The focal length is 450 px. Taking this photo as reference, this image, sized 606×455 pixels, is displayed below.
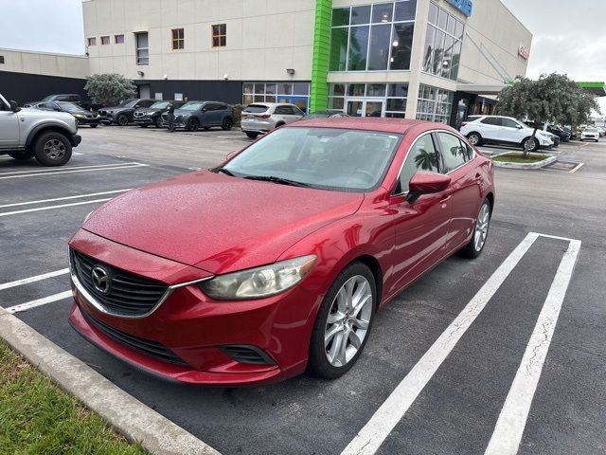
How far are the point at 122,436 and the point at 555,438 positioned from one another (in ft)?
7.33

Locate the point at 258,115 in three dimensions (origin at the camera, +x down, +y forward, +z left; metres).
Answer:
(-5.19, 20.97, 2.08)

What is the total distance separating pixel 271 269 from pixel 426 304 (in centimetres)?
218

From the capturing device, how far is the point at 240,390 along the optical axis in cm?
270

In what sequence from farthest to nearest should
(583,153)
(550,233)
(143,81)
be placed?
(143,81), (583,153), (550,233)

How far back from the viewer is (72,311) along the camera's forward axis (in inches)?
116

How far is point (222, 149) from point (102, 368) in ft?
48.5

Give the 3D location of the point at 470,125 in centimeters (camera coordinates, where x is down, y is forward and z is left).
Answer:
(-534, 2381, -877)

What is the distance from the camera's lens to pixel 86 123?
78.4ft

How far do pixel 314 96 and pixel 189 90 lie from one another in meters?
11.8

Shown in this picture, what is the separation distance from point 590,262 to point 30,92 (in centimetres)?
4296

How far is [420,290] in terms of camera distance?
4.33 metres

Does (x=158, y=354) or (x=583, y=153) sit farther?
(x=583, y=153)

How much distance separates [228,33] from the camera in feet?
102

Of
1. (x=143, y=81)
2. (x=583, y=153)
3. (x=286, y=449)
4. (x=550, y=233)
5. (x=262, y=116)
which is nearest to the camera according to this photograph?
(x=286, y=449)

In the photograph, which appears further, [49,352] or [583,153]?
[583,153]

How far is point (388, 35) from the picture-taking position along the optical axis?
2523 cm

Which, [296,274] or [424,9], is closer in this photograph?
[296,274]

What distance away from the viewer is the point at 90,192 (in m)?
7.95

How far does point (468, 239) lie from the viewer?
4949 millimetres

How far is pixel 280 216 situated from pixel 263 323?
0.69 metres

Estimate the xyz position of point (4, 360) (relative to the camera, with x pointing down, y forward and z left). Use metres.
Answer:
(0.80, 2.71, 1.79)

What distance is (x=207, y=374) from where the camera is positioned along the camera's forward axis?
2.29m
